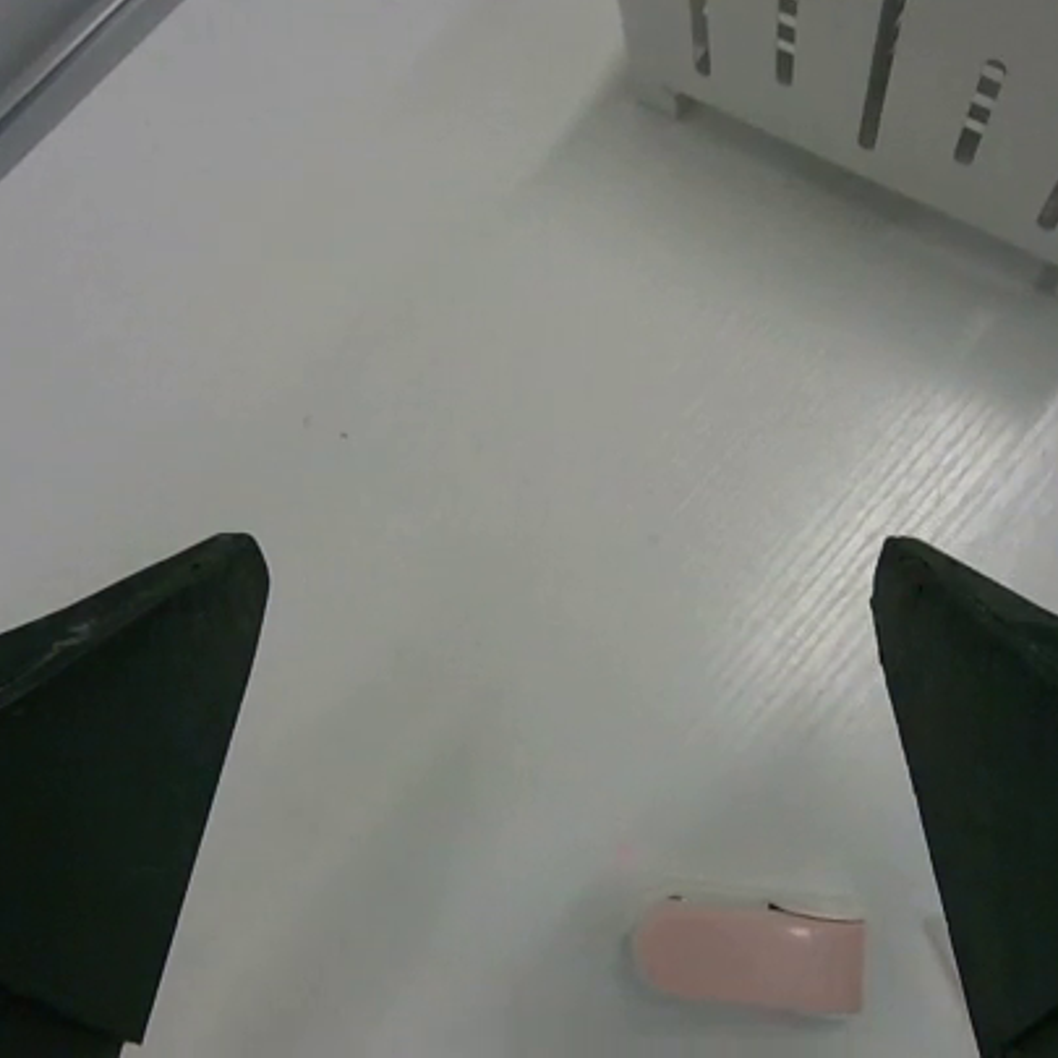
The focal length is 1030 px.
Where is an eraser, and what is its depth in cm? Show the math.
Location: (748, 957)
Endpoints: (628, 936), (864, 961)
Size in pixels = sqrt((864 - 628)**2 + (961 - 936)**2) = 237 px
True size ~ 6.4 cm
Distance from the camera = focal length * true size / size in pixels = 1030 * 6.4 / 237 = 27.8 cm
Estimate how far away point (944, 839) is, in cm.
11.9
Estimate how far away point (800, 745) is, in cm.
31.5
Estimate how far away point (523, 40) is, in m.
0.405
